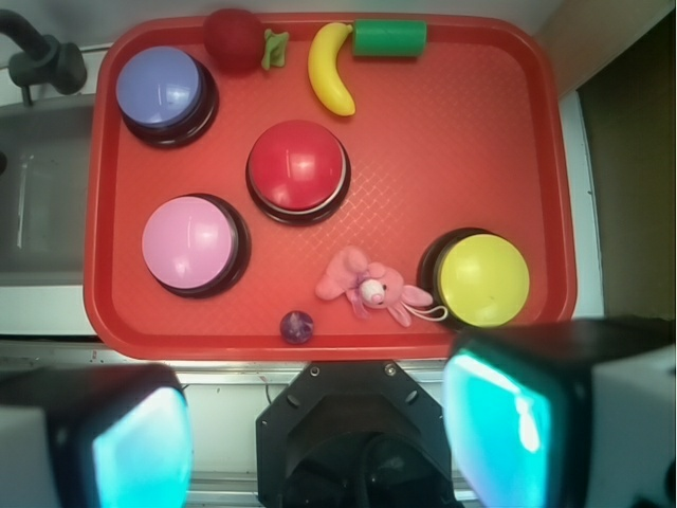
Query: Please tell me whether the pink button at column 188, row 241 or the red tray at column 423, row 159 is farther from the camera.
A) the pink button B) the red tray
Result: B) the red tray
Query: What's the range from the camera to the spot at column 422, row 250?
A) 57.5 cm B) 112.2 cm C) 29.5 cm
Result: C) 29.5 cm
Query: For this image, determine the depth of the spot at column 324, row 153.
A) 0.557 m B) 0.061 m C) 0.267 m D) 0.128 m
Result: C) 0.267 m
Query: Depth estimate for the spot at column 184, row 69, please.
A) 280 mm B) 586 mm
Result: A) 280 mm
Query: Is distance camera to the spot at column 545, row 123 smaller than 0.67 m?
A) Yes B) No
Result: A) Yes
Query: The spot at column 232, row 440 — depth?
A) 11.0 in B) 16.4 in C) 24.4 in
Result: A) 11.0 in
